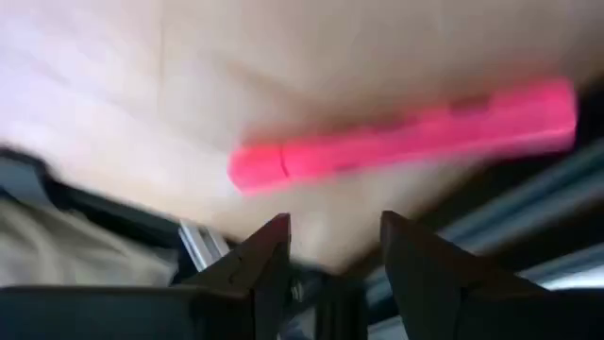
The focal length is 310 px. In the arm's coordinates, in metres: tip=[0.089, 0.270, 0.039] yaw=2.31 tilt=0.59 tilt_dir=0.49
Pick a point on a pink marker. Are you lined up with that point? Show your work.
Pink marker: pixel (519, 122)
Spot straight below the gripper: (343, 138)
Gap right in the picture ≈ 0.061 m
Gap up in the picture ≈ 0.023 m
Picture right, in the arm's axes = (cos(yaw), sin(yaw)) = (cos(2.31), sin(2.31)) = (-0.674, 0.739)
Picture up, in the arm's axes = (-sin(yaw), cos(yaw)) = (-0.739, -0.674)
Move = gap right × picture right + gap up × picture up = 0.061 × (-0.674, 0.739) + 0.023 × (-0.739, -0.674) = (-0.058, 0.030) m
New position = tip + move = (0.089, 0.270) + (-0.058, 0.030) = (0.031, 0.300) m
Length of the move = √((-0.058)² + 0.030²) = 0.065 m
Lined up (within 0.02 m)? 0.065 ≥ 0.02, so no
